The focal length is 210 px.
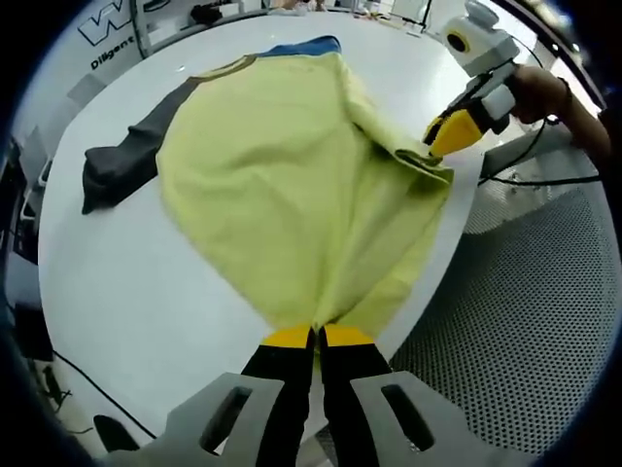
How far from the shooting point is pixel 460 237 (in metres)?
0.158

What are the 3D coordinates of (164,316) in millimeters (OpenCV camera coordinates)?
(-109, 60, 110)

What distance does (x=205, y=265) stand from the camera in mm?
128

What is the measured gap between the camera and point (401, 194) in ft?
0.522

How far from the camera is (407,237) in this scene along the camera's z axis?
14.9 cm

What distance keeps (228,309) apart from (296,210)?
0.275ft

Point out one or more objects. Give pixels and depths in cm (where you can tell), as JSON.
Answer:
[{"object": "blue sleeve", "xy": [306, 46]}, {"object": "lettered banner", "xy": [112, 29]}, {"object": "yellow shirt", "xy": [292, 186], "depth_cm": 15.6}, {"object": "black cable", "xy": [528, 183]}, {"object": "grey sleeve", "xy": [118, 165]}, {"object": "white table", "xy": [126, 292]}]

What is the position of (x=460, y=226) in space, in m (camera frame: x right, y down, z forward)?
(0.137, -0.006, 0.161)

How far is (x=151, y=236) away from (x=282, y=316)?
126mm

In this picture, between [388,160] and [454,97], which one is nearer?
[388,160]

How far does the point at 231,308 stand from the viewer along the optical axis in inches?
4.69

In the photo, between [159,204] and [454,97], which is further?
[454,97]

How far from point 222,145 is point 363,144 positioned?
0.135 metres

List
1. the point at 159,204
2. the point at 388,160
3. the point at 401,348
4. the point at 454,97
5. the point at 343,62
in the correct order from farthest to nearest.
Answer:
the point at 454,97, the point at 343,62, the point at 388,160, the point at 159,204, the point at 401,348

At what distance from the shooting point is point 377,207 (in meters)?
0.148

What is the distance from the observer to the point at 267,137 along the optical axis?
17.5 cm

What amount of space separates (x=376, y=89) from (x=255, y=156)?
8.34 inches

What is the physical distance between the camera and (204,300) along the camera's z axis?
0.391ft
